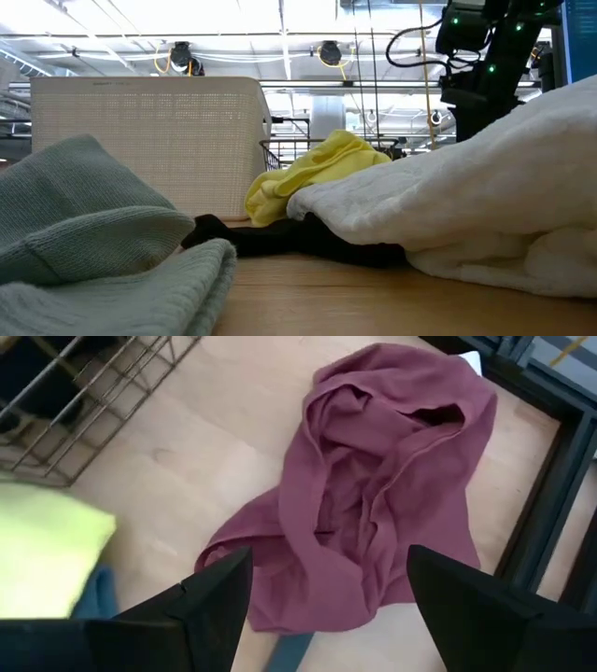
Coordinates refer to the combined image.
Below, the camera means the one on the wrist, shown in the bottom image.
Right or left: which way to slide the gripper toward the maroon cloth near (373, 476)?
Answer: right
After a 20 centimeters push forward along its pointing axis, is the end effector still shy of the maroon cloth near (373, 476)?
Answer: no
